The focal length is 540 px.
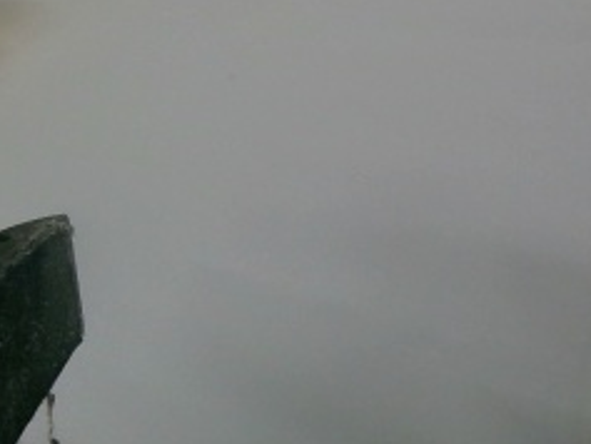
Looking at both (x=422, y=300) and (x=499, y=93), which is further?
(x=499, y=93)

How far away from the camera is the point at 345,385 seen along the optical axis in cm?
13.1

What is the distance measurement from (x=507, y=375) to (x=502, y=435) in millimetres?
14

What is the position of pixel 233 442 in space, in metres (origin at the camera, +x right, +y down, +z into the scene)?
(-0.014, 0.051, 0.127)

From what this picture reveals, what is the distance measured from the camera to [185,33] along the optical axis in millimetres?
272

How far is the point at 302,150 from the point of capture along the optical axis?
0.626ft

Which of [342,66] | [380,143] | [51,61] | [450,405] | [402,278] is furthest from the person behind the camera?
[51,61]

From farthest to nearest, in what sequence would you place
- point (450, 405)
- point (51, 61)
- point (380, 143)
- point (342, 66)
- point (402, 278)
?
point (51, 61) > point (342, 66) > point (380, 143) > point (402, 278) > point (450, 405)

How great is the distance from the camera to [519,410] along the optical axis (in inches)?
4.69

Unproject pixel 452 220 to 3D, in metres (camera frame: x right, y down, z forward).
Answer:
(0.046, 0.000, 0.157)

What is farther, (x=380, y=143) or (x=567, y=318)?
(x=380, y=143)

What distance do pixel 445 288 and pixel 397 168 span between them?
4.8 cm

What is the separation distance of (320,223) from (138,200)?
0.222 ft

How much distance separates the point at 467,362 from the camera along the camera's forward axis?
12.8cm

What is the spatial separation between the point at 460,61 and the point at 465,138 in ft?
0.154

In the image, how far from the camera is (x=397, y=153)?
18.1 cm

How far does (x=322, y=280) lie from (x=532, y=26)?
145 millimetres

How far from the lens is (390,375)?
0.130m

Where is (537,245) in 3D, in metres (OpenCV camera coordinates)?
(0.065, 0.006, 0.146)

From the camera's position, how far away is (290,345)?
141mm

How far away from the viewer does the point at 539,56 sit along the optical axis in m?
0.201

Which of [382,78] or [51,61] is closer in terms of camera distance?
[382,78]

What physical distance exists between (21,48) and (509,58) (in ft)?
0.857
